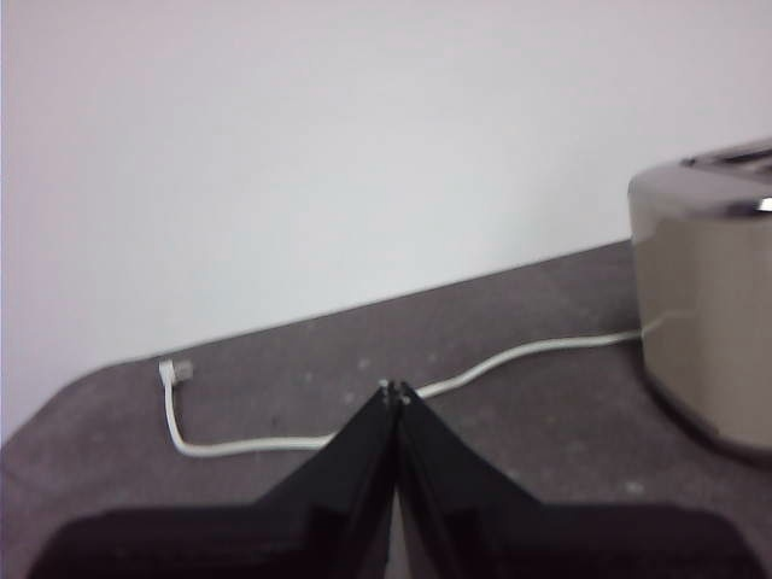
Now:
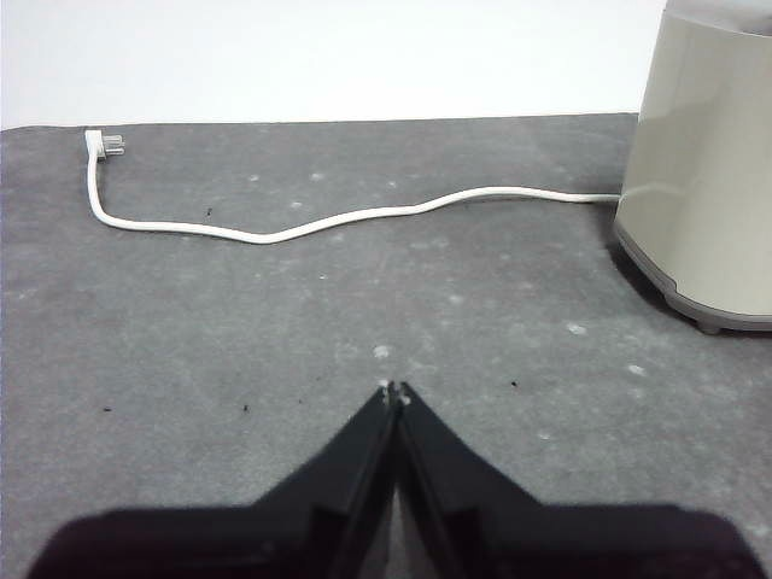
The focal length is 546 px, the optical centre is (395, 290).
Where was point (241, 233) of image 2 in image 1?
[306, 439]
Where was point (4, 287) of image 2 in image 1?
hidden
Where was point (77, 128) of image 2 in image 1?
[151, 358]
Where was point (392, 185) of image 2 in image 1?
[432, 359]
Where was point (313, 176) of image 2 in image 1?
[360, 364]
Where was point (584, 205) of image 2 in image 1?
[613, 347]
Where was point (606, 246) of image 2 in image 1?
[644, 388]
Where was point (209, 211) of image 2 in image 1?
[274, 421]
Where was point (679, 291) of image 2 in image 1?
[722, 432]
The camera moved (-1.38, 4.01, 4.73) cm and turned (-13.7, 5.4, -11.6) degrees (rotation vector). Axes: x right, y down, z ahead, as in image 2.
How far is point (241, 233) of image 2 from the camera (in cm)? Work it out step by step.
Same point in image 1: (306, 439)
Lens distortion: small
With the camera's turn undone = (306, 439) rotated by (13.7, -5.4, 11.6) degrees = (241, 282)
Disparity in y = 282 - 233 = 49 px
Pixels from centre = 282 - 290 = -8 px
Depth = (focal length * move down - pixels from centre * move ahead) / disparity = (546 * 4.01 - (-8) * 4.73) / 49 = (2189.46 - (-37.84)) / 49 = 2227.3 / 49 = 45.5 cm
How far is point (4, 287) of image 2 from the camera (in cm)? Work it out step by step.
Same point in image 1: hidden, so can't triangulate
Depth ≈ 38.8 cm
